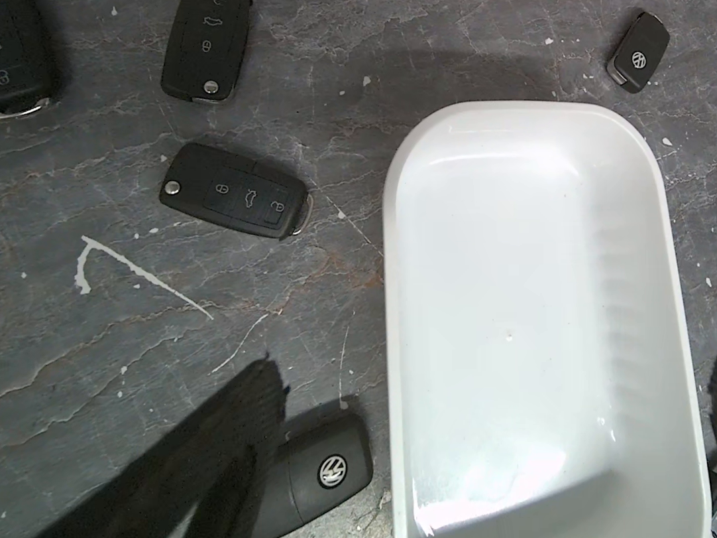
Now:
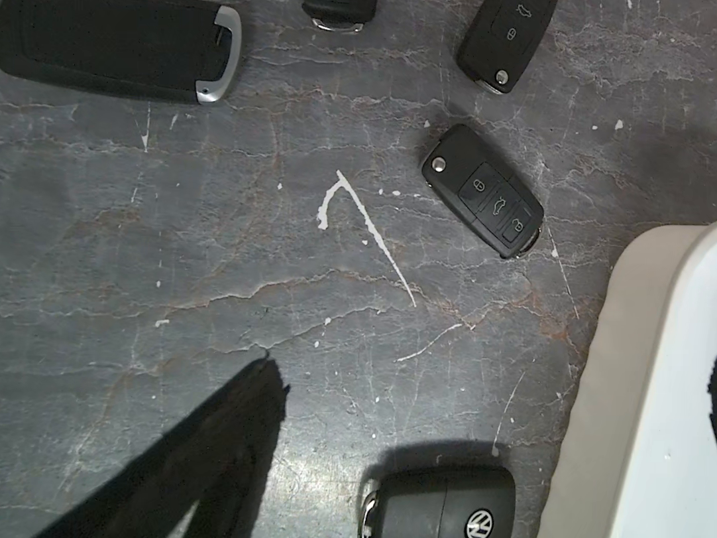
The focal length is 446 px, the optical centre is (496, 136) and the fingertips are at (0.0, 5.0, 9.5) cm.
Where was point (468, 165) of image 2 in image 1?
[204, 176]
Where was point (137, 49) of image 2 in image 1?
out of view
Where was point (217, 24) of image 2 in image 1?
out of view
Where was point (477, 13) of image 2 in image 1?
[168, 41]
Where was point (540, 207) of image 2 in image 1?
[300, 182]
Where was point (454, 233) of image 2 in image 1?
[229, 240]
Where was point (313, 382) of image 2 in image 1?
[128, 428]
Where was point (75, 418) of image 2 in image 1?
out of view
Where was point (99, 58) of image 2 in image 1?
out of view
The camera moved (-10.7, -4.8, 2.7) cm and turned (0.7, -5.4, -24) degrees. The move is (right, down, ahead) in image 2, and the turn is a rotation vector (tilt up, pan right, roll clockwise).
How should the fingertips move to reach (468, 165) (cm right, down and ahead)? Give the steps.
Match in image 1: (204, 176)
Lens distortion: small
Without the rotation = (204, 176) rotated by (-0.7, 5.4, 24) degrees = (267, 72)
Disparity in x = 267 - 468 = -201 px
Pixels from centre = 267 - 496 = -229 px
Depth = (focal length · move right - pixels from centre · move ahead) / disparity = (446 · (-10.7) - (-229) · 2.7) / (-201) = (-4772.2 - (-618.3)) / (-201) = -4153.9 / (-201) = 20.7 cm
Right of the camera = (x - centre x) · depth / focal length = (468 - 496) · 20.7 / 446 = -1.3 cm
Down from the camera = (y - centre y) · depth / focal length = (165 - 136) · 20.7 / 446 = 1.3 cm
Offset = (right, down, depth) - fingertips = (-1.3, 1.3, 20.7) - (0.0, 5.0, 9.5) = (-1.3, -3.7, 11.2) cm
Between the fingers? no
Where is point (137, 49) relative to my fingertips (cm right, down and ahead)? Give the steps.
Match in image 1: out of view, so can't triangulate
Depth by eye ≈ 17.1 cm
Right of the camera ≈ -13.8 cm
Down from the camera ≈ -3.1 cm
Offset = (right, down, depth) - fingertips = (-13.8, -3.1, 17.1) - (0.0, 5.0, 9.5) = (-13.8, -8.1, 7.6) cm
Between the fingers? no
